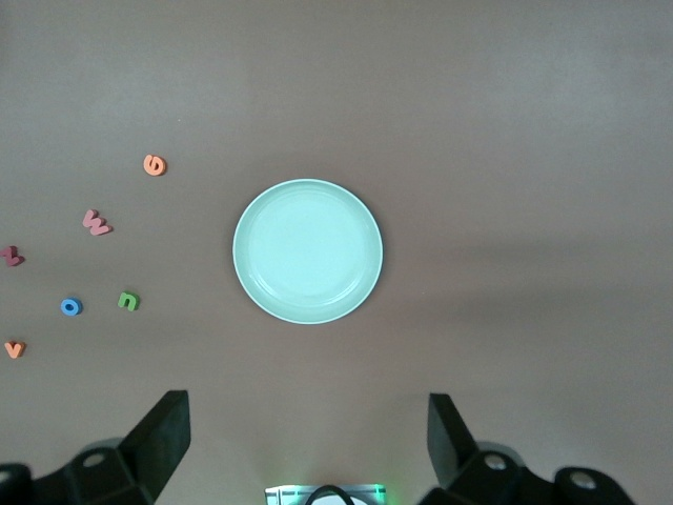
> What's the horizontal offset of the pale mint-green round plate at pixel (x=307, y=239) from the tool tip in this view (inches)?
1.1 inches to the left
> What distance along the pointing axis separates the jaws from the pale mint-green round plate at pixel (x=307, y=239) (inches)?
15.8 inches
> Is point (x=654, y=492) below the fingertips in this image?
yes
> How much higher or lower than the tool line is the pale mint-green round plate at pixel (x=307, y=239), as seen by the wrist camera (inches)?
1.3 inches up
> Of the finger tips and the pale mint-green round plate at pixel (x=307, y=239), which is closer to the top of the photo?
the pale mint-green round plate at pixel (x=307, y=239)
